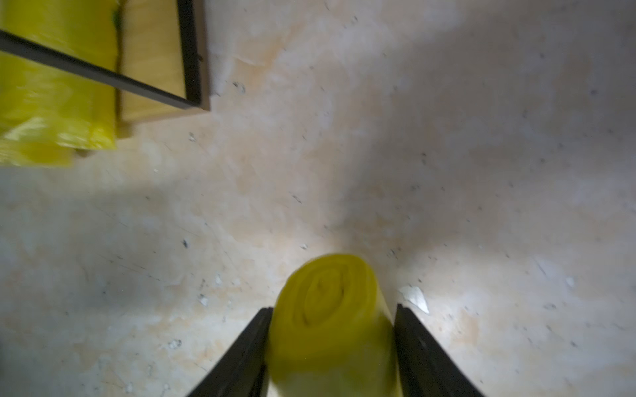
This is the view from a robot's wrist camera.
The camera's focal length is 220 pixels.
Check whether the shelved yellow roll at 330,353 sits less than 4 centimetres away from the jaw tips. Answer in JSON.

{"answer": true}

